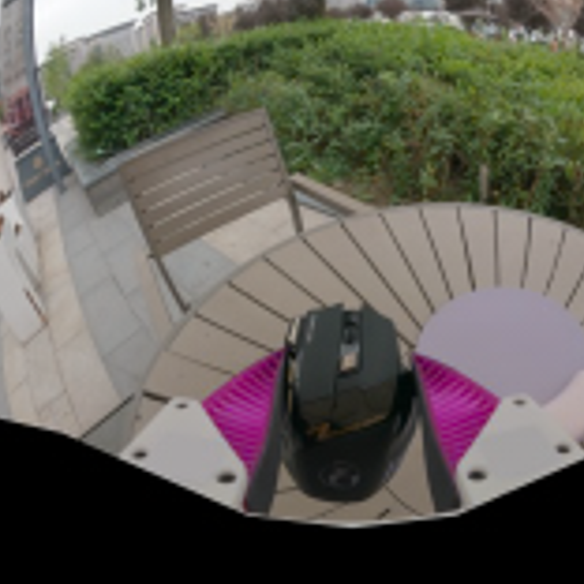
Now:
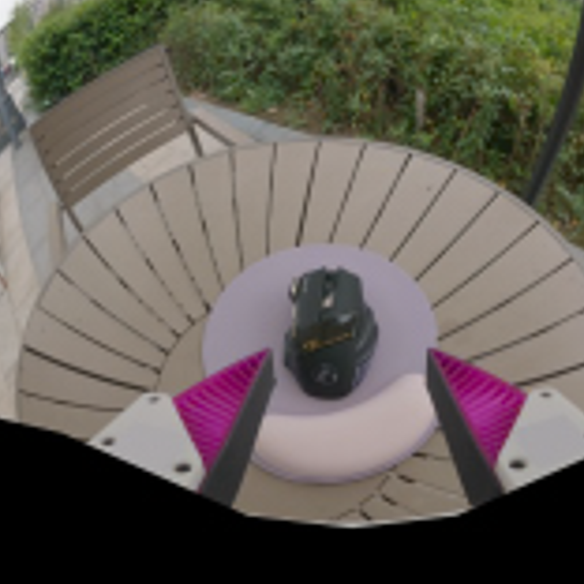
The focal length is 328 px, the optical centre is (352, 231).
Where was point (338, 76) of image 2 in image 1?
[405, 152]
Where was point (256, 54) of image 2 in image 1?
[320, 128]
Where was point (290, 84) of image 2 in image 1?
[354, 159]
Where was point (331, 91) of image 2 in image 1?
[398, 166]
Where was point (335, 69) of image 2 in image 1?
[401, 144]
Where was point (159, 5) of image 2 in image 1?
[215, 71]
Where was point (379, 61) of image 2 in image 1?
[445, 137]
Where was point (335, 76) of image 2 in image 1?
[402, 152]
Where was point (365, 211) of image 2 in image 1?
[515, 262]
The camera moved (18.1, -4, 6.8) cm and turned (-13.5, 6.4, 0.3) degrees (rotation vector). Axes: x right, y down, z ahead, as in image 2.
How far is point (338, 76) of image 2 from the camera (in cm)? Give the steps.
Same point in image 1: (405, 152)
Lens distortion: too large to triangulate
Depth by eye ≈ 170.7 cm
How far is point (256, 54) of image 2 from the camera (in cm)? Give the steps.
Same point in image 1: (320, 128)
Lens distortion: too large to triangulate
Depth by eye ≈ 194.6 cm
